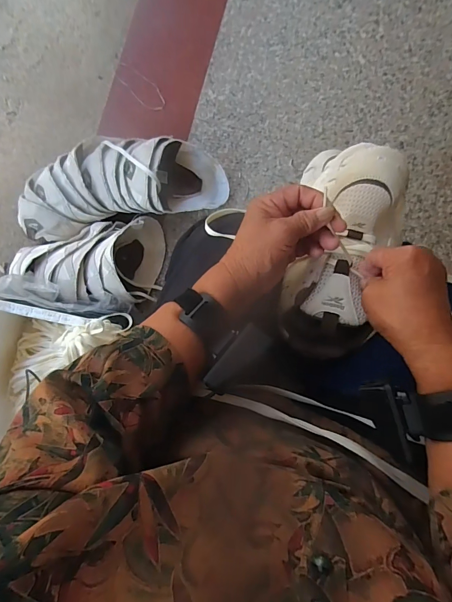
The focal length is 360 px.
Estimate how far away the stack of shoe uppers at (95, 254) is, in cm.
78.8
